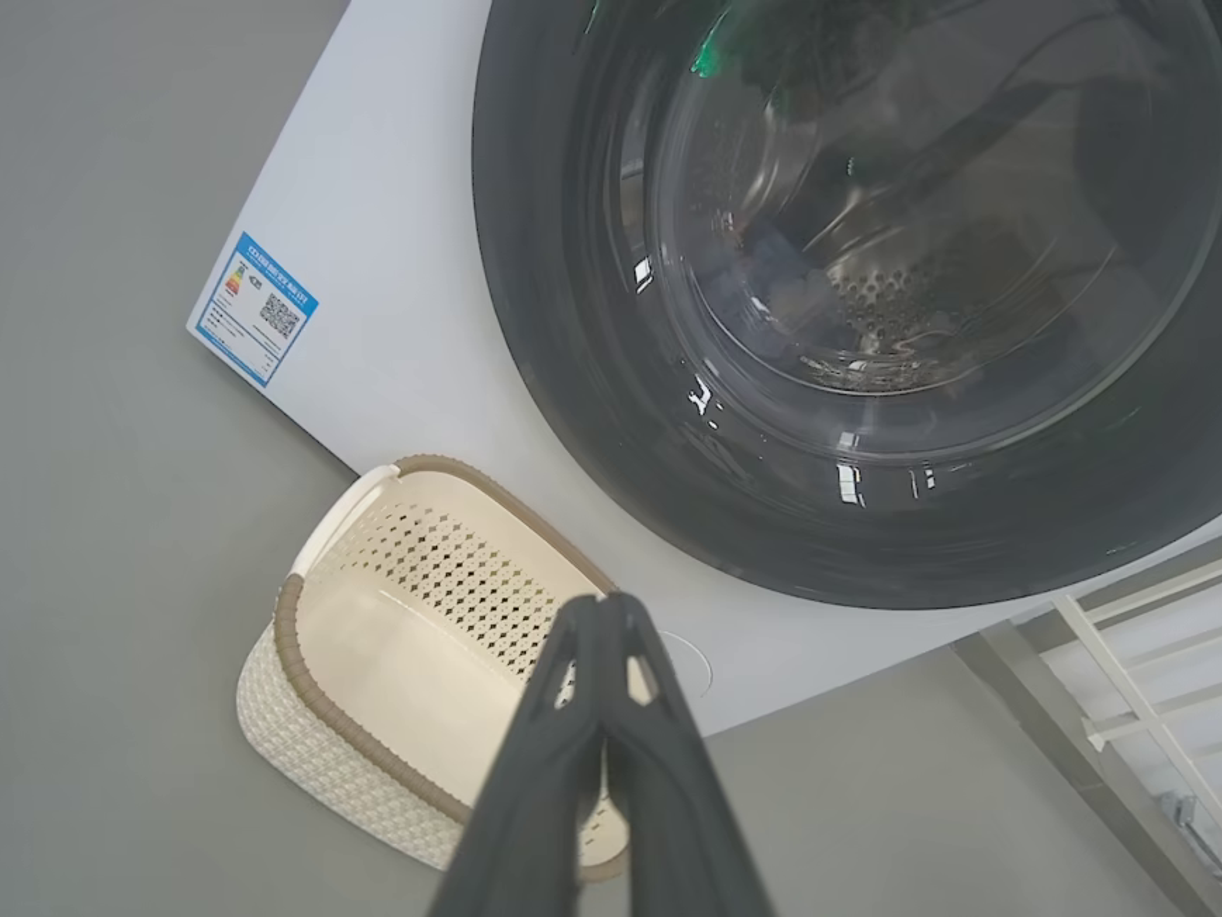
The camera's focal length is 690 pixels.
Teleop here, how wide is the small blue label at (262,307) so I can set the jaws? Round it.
A grasp on the small blue label at (262,307) requires a jaw opening of about 7 cm.
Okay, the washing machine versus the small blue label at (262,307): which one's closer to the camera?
Of the small blue label at (262,307) and the washing machine, the one nearer the lens is the washing machine.
